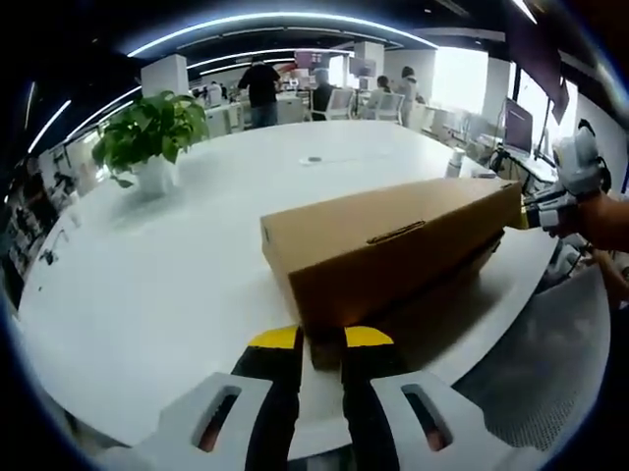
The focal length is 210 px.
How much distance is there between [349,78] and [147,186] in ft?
12.64

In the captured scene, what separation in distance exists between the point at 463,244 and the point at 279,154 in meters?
0.62

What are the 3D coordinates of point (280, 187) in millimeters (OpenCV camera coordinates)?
(-95, -105, 460)

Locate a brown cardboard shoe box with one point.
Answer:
(393, 246)

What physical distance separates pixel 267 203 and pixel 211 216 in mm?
122

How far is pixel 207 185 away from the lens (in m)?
0.49

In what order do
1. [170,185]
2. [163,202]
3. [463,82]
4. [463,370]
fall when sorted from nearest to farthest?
[463,370] → [163,202] → [170,185] → [463,82]

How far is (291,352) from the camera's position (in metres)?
0.08

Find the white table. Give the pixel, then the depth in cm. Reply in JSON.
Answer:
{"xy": [147, 285], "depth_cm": 24.7}

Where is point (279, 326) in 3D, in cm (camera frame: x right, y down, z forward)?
(-5.0, 10.8, 22.1)

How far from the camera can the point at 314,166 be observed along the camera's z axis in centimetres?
55.1

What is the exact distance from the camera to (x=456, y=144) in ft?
11.28

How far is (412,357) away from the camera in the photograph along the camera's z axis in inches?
7.32

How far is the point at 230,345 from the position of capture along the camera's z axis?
0.20 meters

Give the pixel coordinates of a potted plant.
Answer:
[147, 137]

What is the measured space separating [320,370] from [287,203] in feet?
1.02

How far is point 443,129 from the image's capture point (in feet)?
11.78

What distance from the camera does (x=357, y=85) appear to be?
3066 millimetres

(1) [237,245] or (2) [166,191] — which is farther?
(2) [166,191]
